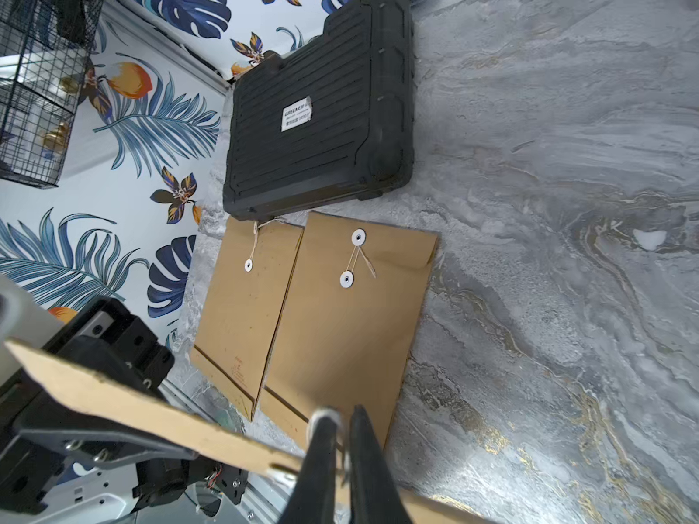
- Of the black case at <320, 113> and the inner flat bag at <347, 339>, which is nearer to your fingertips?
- the inner flat bag
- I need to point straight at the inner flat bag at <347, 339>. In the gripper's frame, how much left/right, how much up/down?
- right 0.1 cm, down 21.1 cm
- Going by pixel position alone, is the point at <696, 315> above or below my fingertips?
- above
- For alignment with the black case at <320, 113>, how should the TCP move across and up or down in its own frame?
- left 4.1 cm, up 7.0 cm
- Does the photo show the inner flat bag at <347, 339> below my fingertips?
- no
